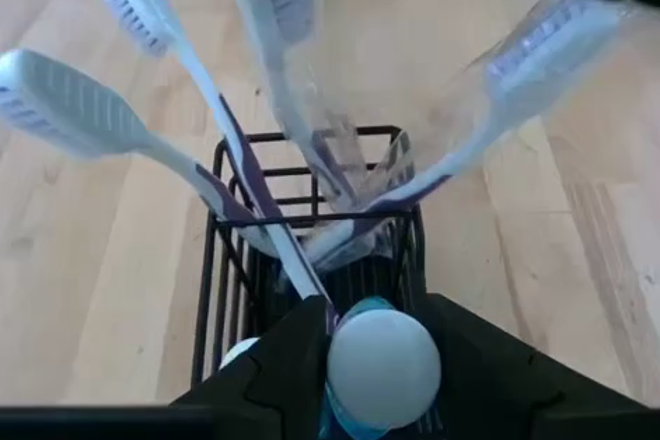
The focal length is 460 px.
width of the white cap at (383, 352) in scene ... 2 cm.
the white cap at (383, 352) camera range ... 9 cm.
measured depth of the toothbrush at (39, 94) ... 8 cm.
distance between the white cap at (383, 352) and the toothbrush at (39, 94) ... 8 cm.
